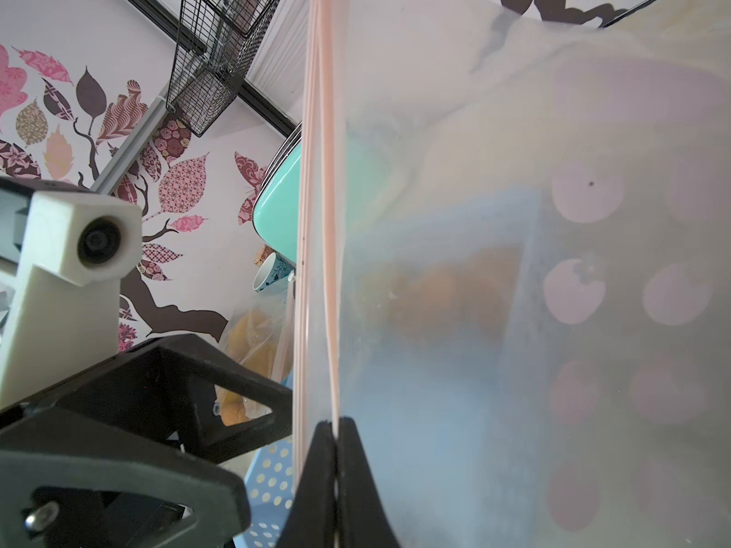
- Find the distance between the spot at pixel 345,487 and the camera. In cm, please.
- Close to 7 centimeters.
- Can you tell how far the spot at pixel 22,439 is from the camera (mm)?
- Approximately 88 millimeters.
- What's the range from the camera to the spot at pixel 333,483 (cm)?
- 7 centimeters, roughly.
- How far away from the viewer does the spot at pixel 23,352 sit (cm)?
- Roughly 11 centimeters from the viewpoint.
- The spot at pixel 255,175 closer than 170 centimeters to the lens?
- yep
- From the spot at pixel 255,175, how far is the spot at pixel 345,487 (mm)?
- The distance is about 812 millimeters.
